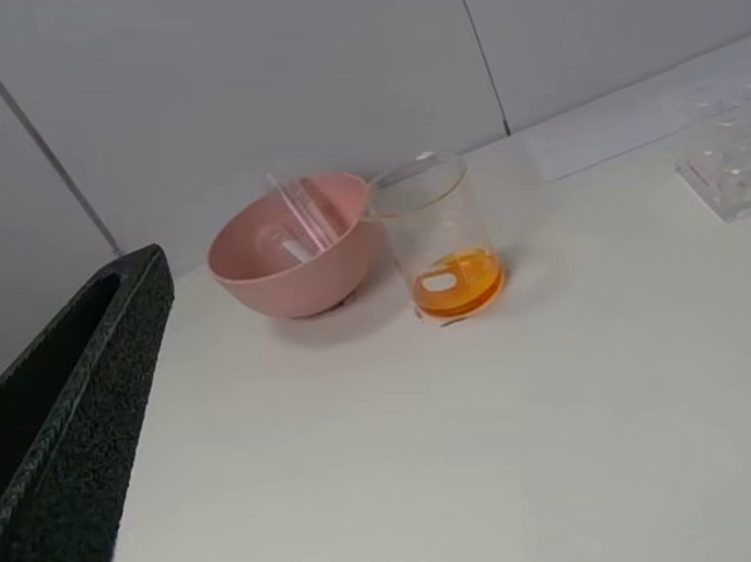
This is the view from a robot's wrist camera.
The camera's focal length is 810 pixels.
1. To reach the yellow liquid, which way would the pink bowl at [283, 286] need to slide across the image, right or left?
right
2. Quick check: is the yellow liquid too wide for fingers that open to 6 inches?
no
